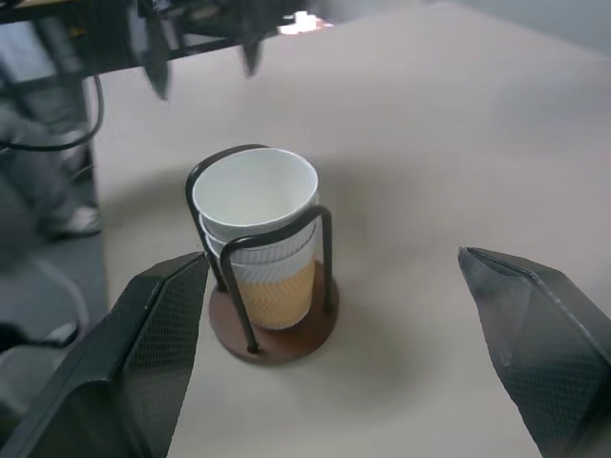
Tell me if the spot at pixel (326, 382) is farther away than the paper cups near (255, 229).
yes
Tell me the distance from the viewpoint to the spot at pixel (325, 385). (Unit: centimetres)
25.4 cm
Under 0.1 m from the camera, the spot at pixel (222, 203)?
no
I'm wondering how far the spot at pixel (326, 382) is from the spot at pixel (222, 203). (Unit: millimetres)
139 mm
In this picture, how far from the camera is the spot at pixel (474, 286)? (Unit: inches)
3.8 in
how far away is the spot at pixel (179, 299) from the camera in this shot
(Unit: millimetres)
79 mm
